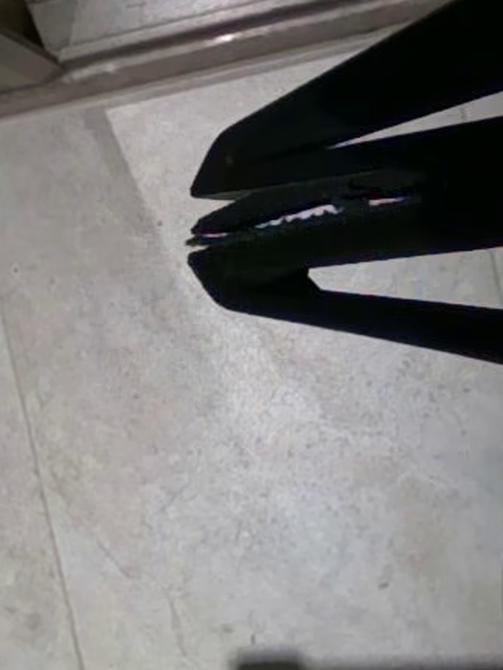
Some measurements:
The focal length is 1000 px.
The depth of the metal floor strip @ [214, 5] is 21.3 inches.
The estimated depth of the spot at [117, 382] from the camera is 24.8 inches.
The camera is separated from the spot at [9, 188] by 24.6 inches.
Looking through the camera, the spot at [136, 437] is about 24.9 inches away.
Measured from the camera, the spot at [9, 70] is 20.3 inches away.
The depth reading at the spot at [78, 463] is 25.2 inches.
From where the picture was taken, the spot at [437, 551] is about 24.4 inches away.
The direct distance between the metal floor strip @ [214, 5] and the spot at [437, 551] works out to 13.7 inches.
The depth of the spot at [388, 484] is 24.4 inches.
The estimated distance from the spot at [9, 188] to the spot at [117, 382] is 5.4 inches.
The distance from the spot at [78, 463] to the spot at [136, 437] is 1.6 inches.
